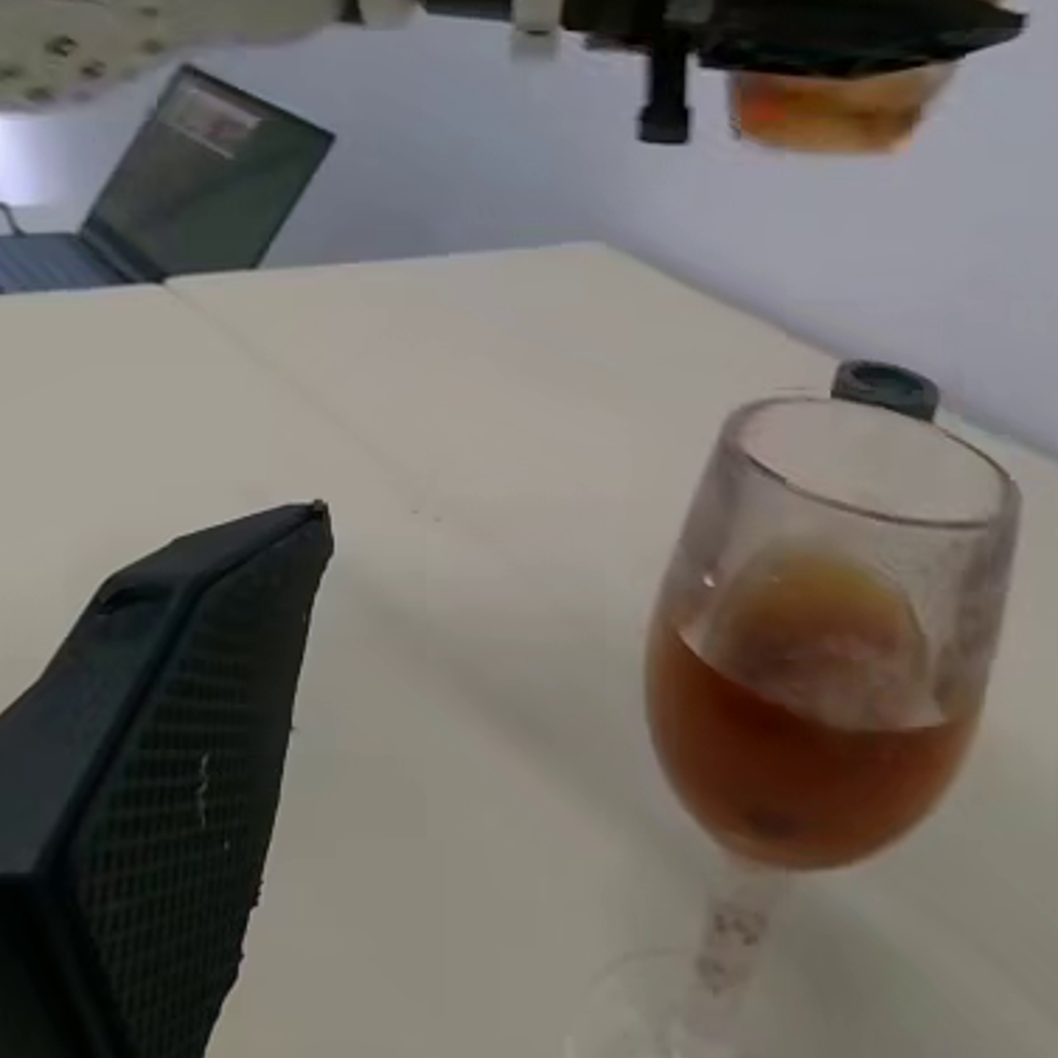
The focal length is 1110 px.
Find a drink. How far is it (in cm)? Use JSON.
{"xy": [809, 731], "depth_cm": 20.4}
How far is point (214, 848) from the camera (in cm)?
7.5
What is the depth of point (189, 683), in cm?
7.2
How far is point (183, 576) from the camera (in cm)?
7.7
